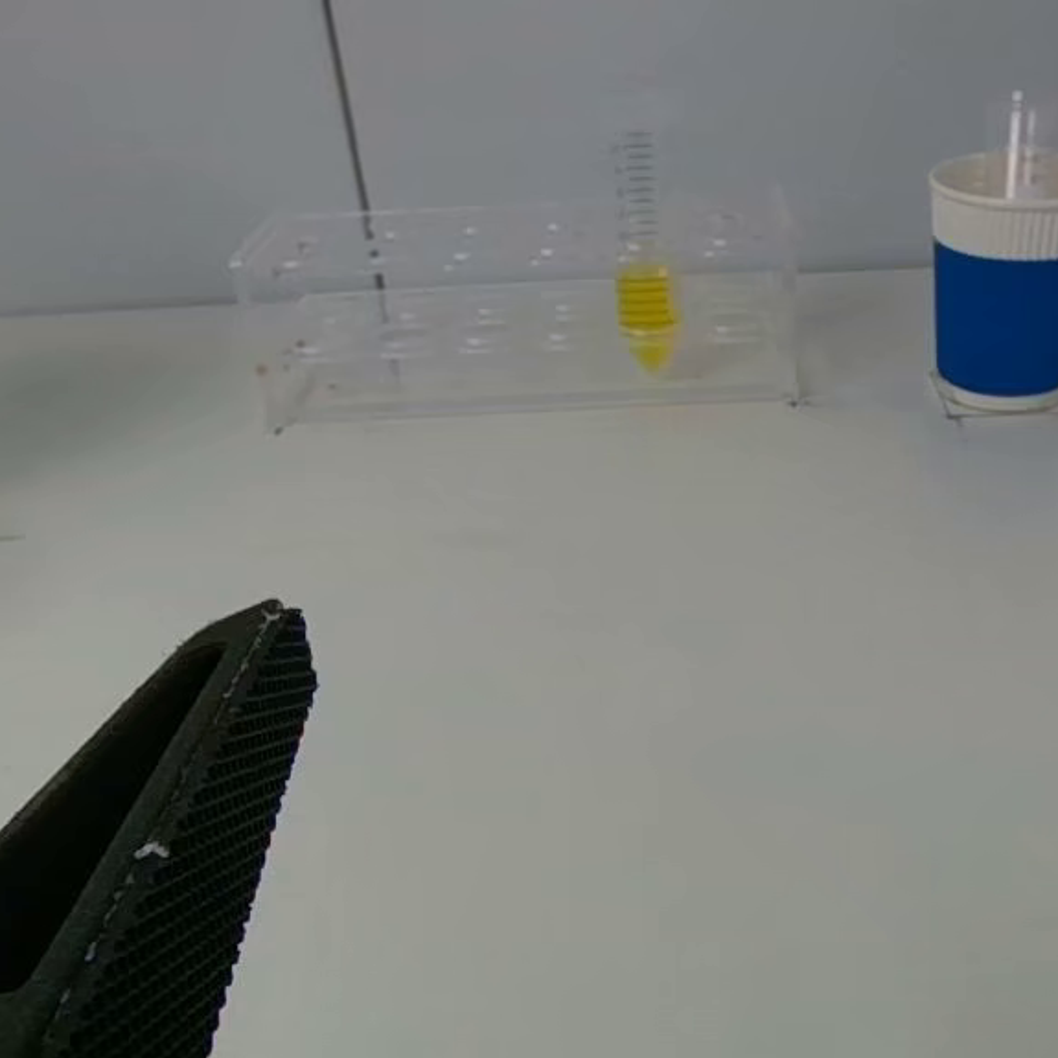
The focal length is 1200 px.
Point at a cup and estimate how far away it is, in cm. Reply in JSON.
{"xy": [1022, 245], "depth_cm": 46.0}
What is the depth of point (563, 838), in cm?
31.7
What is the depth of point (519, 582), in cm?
42.1
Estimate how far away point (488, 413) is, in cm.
53.4
